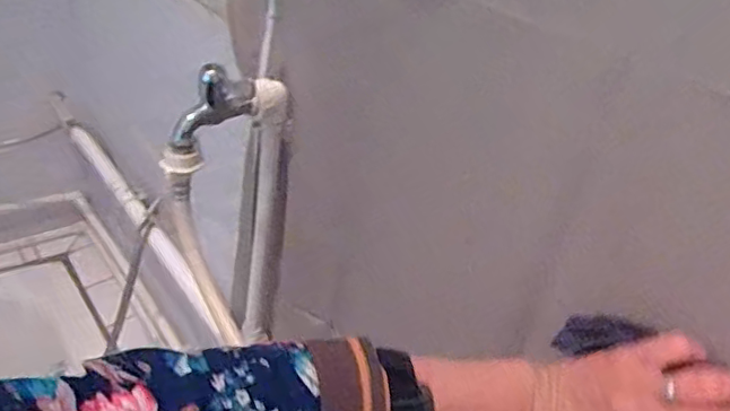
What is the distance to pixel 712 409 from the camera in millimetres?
340

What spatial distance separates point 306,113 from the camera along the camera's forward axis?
67.1cm

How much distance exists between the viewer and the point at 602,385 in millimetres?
379

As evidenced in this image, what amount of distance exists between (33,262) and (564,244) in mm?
1359

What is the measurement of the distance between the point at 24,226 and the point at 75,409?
131.5 cm

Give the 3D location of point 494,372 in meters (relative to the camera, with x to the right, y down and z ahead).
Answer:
(0.081, 0.104, 0.401)

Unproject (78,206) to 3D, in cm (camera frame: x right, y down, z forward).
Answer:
(-64.8, 0.1, 145.1)

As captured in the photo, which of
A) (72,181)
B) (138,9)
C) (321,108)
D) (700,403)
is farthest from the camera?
(72,181)

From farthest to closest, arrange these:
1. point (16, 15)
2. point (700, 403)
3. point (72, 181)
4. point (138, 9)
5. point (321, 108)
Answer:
point (72, 181) > point (16, 15) > point (138, 9) > point (321, 108) > point (700, 403)

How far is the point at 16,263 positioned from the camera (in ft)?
4.777

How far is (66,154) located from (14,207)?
18.4cm

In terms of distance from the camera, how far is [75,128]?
4.220ft

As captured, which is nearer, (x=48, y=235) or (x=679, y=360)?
(x=679, y=360)

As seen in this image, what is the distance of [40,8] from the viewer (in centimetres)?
106.9

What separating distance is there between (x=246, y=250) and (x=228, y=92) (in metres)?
0.265

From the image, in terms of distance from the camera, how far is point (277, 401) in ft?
1.113

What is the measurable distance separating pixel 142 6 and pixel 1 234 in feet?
2.447

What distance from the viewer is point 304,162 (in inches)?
27.65

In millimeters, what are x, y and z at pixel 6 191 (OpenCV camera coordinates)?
(-757, -30, 1354)

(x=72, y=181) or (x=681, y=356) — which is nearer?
(x=681, y=356)

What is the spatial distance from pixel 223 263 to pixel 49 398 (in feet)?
3.005

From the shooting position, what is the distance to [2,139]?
49.94 inches

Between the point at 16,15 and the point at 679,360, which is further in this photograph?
the point at 16,15
